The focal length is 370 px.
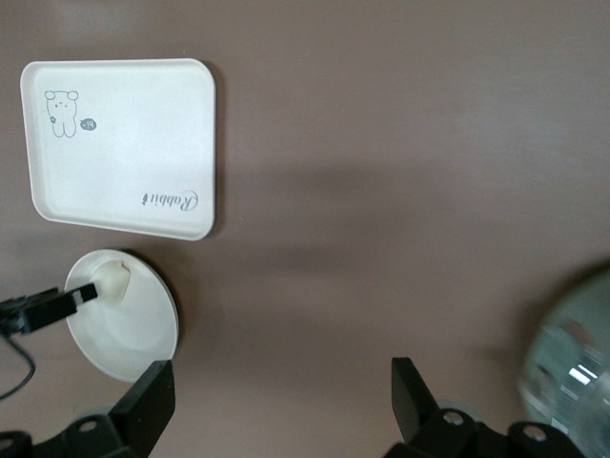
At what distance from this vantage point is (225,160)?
1.488ft

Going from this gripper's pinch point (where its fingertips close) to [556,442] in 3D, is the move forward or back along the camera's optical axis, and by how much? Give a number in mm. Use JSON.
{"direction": "back", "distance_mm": 73}

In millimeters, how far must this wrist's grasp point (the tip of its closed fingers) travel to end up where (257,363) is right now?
356

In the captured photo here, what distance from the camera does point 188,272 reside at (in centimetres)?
50.1

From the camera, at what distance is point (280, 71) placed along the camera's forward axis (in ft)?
1.354

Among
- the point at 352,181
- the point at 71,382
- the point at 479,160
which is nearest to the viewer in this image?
the point at 479,160

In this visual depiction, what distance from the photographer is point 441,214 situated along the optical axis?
1.280 ft

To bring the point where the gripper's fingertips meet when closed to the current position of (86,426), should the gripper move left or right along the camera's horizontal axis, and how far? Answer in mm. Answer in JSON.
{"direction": "left", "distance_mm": 51}

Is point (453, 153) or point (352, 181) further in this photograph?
point (352, 181)

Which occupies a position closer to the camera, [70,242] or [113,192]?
[113,192]

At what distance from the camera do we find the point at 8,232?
23.34 inches

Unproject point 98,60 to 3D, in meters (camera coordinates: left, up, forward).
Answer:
(0.270, 0.220, 0.473)

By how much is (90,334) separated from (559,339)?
60.5cm

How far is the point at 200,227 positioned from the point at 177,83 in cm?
17.9

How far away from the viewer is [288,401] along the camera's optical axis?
492 millimetres

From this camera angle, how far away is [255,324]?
19.09 inches

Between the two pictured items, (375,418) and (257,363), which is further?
(257,363)

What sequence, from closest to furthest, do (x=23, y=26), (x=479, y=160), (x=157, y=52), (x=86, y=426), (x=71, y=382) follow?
1. (x=86, y=426)
2. (x=479, y=160)
3. (x=157, y=52)
4. (x=23, y=26)
5. (x=71, y=382)

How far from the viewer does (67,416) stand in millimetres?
636

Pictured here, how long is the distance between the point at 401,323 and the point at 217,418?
1.016 ft

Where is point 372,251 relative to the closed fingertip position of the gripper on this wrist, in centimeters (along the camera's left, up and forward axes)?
(-8.5, 3.6, 25.6)

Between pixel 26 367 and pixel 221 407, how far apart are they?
1.277ft

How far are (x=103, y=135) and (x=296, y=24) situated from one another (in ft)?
0.973

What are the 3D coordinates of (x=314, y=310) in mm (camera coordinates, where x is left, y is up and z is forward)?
(-8, -99, 456)

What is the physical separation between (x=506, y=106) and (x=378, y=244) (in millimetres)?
187

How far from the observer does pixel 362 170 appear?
1.333ft

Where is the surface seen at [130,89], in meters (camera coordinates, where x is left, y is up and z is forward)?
(0.227, 0.181, 0.468)
